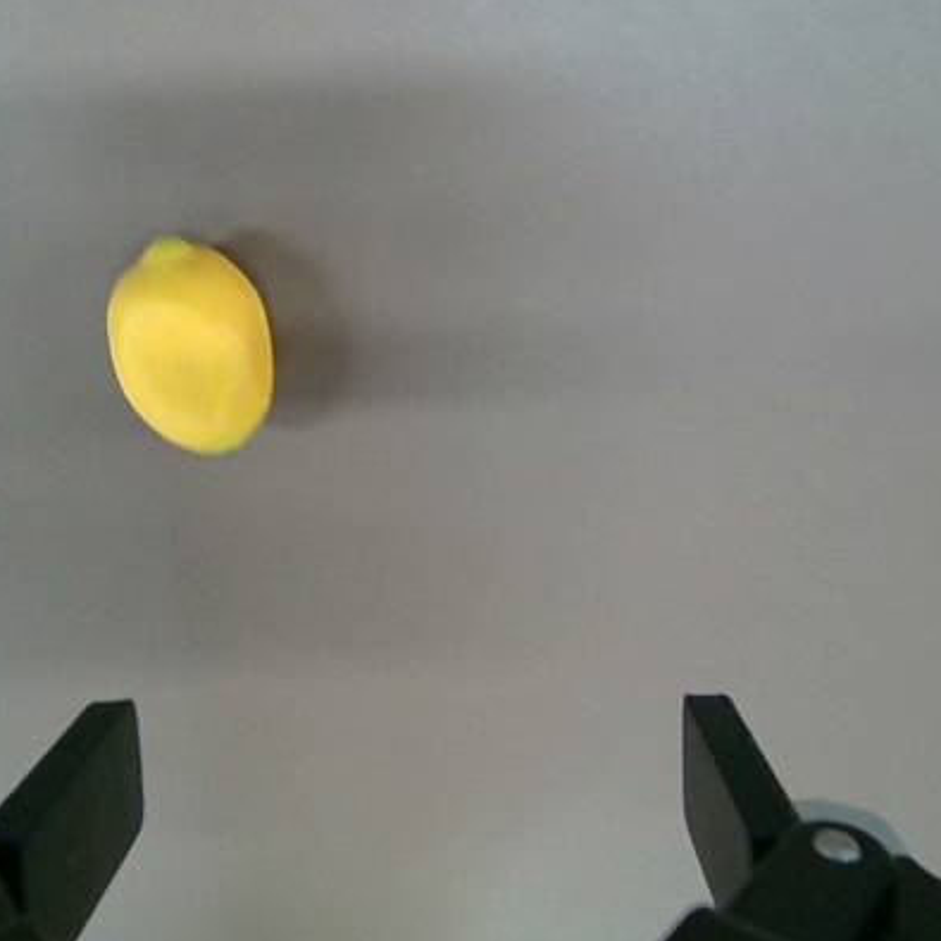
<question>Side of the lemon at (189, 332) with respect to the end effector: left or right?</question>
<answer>Left.</answer>
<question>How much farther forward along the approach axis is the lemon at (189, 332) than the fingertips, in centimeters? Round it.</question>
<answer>20 centimeters.</answer>
